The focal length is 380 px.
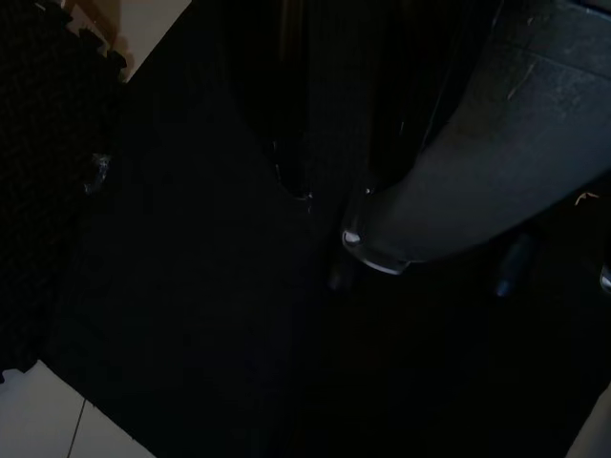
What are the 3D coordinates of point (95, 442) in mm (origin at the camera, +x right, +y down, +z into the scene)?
(-323, 310, 570)

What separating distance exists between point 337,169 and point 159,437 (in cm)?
49.4

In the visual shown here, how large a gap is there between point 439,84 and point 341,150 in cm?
56.1

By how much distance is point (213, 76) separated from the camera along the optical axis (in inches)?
25.38

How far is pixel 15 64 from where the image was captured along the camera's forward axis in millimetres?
478

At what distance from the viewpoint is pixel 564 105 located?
0.09 metres

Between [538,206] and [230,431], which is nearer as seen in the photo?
[538,206]

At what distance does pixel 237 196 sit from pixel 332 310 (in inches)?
9.32

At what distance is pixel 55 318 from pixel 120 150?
0.29 meters

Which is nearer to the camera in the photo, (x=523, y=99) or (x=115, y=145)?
(x=523, y=99)

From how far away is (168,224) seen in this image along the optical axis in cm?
61.4

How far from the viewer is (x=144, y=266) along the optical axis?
60.6 cm

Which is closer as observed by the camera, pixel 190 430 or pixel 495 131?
pixel 495 131

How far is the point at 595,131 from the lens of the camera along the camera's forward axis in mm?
93

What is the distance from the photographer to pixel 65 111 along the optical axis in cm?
54.3

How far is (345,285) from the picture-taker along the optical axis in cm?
57.6

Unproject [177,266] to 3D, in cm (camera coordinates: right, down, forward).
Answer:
(-20.8, 4.5, 60.3)

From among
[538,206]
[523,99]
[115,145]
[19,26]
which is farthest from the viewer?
[115,145]

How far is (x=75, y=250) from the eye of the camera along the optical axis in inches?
24.12

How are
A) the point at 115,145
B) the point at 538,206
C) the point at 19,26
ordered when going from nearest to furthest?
the point at 538,206 → the point at 19,26 → the point at 115,145

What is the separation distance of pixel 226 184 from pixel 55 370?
0.40 m

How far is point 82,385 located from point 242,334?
0.865 ft

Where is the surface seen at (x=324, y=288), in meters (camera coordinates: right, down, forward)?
(0.025, 0.076, 0.580)
